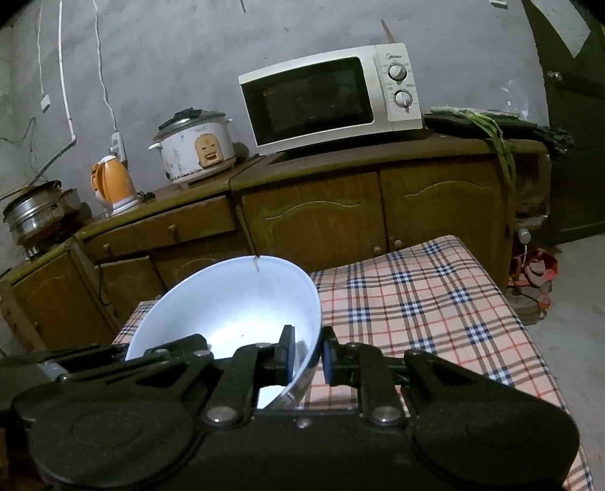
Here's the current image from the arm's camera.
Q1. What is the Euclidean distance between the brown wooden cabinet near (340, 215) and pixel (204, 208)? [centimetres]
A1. 36.6 cm

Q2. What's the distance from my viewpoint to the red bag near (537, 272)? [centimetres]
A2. 81.0 cm

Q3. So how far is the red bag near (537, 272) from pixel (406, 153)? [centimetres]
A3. 75.2 cm

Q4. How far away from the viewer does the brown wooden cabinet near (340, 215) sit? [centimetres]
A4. 70.4 cm

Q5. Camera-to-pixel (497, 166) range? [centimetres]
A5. 56.4 cm

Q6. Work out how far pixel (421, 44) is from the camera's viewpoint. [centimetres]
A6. 78.0 cm

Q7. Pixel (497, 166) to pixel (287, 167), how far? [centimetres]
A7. 54.5 cm

